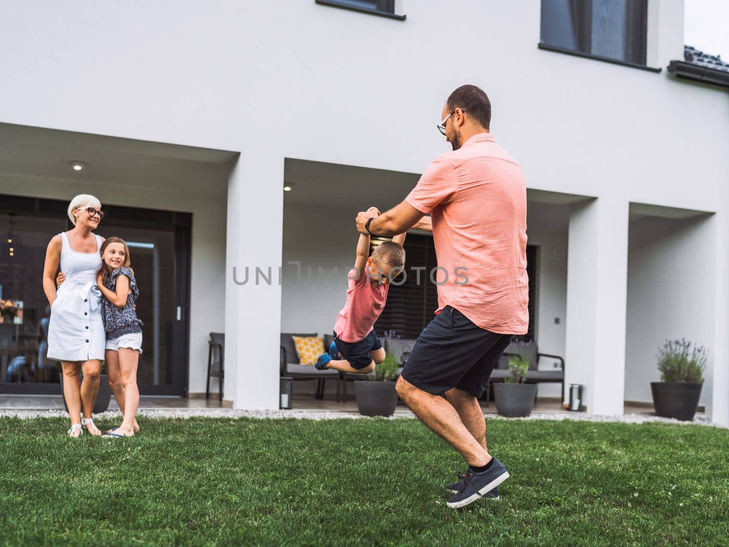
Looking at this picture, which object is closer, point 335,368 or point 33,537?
point 33,537

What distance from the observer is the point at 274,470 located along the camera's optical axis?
3975 millimetres

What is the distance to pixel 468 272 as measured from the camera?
10.5ft

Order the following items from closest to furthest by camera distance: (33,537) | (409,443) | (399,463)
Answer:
(33,537), (399,463), (409,443)

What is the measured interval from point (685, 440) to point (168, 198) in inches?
261

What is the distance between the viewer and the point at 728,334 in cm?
930

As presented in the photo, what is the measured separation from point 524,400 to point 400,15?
4.42 meters

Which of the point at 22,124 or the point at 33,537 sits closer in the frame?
the point at 33,537

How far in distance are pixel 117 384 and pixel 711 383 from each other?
24.2ft

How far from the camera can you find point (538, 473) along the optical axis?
423cm

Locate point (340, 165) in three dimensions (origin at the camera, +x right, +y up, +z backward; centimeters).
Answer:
(-25, 114, -759)

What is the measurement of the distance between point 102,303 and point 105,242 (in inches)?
17.2

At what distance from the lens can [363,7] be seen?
786cm

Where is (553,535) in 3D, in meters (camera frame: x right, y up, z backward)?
(0.77, -1.07, -2.98)

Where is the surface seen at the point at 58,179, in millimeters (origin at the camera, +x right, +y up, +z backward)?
(-3758, 1152, -8811)

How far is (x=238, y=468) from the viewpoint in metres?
3.94

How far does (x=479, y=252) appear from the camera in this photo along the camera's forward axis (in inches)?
126

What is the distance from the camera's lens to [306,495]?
3.39 m

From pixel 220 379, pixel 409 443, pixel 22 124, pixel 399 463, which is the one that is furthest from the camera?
pixel 220 379

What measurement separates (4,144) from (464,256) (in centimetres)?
580

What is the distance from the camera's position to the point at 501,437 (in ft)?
19.0

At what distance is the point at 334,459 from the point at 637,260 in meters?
7.70

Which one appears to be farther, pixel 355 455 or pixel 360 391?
pixel 360 391
